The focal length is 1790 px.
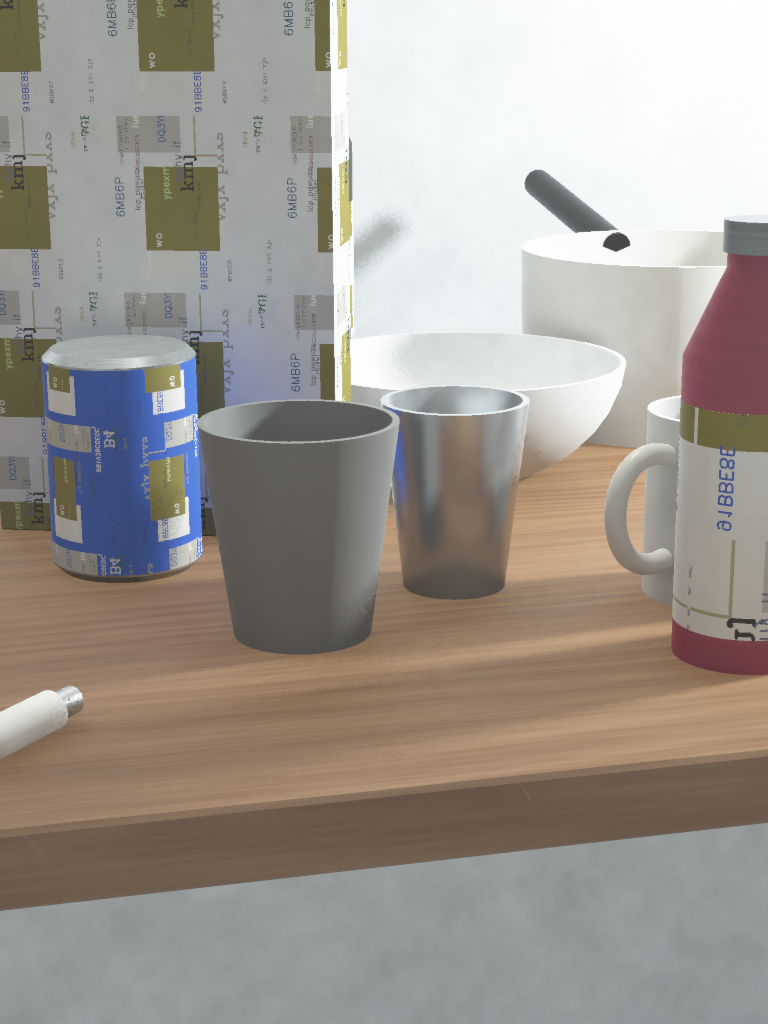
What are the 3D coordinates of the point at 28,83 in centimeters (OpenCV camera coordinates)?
(-17.7, -21.4, 89.1)

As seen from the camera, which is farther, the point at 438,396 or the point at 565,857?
the point at 565,857

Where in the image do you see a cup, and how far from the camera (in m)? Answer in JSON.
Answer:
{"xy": [456, 486], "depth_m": 0.816}

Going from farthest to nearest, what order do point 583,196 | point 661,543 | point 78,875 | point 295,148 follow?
point 583,196 > point 295,148 > point 661,543 > point 78,875

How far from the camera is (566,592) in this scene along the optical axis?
2.778ft

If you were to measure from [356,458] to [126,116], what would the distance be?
0.844ft

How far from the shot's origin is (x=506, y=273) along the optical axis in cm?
155.2

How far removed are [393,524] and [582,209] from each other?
1.493 ft

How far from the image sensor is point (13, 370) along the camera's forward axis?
0.93 meters

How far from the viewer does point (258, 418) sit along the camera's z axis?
805 mm

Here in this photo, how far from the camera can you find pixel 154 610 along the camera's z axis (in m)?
0.82

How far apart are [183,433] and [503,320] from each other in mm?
742

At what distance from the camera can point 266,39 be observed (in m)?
0.87

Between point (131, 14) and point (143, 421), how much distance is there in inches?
8.02

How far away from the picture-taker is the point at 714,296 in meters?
0.72

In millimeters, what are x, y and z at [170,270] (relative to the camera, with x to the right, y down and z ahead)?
(-108, -122, 906)

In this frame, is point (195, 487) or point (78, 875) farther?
point (195, 487)

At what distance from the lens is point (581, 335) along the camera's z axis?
3.703ft
